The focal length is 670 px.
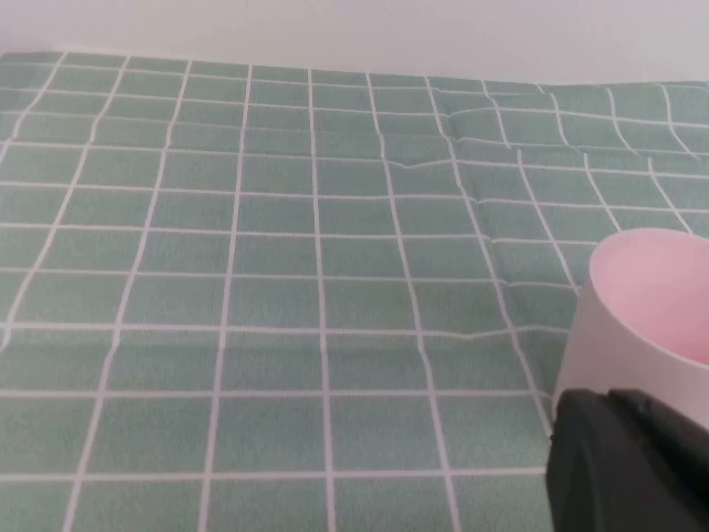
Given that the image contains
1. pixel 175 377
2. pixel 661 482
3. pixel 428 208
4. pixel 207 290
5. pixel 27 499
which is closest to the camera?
pixel 661 482

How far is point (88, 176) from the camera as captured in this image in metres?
0.445

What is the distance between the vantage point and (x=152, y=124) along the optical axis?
0.509 m

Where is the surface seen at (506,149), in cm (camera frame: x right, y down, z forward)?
(12.4, -9.9, 52.8)

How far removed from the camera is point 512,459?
28.9cm

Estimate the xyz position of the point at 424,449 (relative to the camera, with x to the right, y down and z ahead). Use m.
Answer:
(0.033, 0.075, 0.290)

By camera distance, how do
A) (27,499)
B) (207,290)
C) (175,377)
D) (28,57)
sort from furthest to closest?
(28,57)
(207,290)
(175,377)
(27,499)

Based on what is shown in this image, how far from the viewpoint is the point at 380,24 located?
1.955 ft

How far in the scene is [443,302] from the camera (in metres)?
0.371

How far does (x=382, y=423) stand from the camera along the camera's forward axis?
0.300 meters

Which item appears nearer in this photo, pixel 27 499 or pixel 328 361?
pixel 27 499

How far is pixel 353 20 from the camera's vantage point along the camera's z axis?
0.592 meters

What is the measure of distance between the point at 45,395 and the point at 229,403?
3.21 inches

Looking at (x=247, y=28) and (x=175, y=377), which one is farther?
(x=247, y=28)

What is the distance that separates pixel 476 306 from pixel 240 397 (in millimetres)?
141

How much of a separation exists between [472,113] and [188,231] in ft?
0.934

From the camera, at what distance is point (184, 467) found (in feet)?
0.906

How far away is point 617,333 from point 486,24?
16.80 inches

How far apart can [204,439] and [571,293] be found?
0.729ft

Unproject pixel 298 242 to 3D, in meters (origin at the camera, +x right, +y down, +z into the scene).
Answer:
(-0.030, -0.020, 0.407)

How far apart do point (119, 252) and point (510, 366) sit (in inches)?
8.88

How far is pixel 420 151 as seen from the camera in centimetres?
51.5

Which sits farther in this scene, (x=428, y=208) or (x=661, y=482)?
(x=428, y=208)
